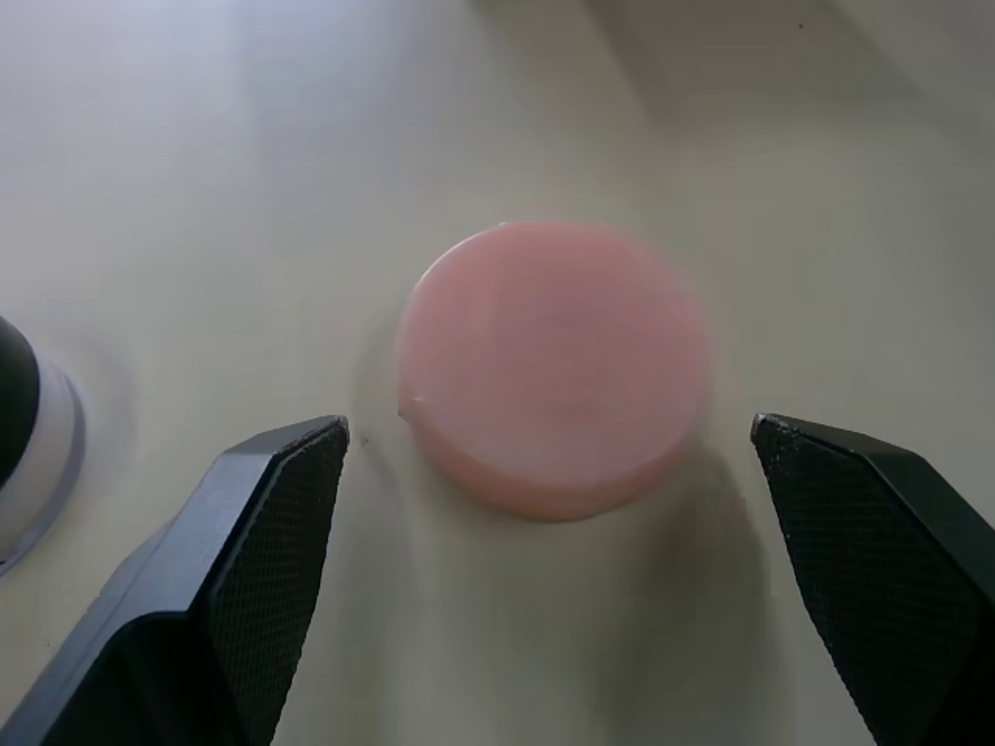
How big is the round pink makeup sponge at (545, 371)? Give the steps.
Physical size ≈ 5.1 cm
Edges: (400, 371), (708, 371)
Size in the image = 708 - 400 = 308 px
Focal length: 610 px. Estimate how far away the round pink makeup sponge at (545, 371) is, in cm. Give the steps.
Distance = focal length × physical size / size in the image = 610 × 5.1 / 308 = 10.1 cm
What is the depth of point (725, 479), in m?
0.107
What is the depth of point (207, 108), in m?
0.163
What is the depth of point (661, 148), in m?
0.153
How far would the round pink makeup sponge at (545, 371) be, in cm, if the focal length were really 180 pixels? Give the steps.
Distance = focal length × physical size / size in the image = 180 × 5.1 / 308 = 3.0 cm
